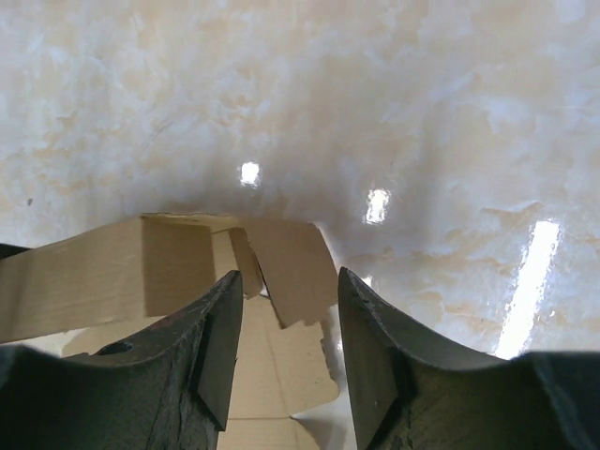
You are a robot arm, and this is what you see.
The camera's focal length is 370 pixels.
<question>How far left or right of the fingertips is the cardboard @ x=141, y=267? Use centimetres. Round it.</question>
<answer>left: 7</answer>
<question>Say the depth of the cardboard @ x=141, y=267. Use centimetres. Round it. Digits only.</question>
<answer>17</answer>
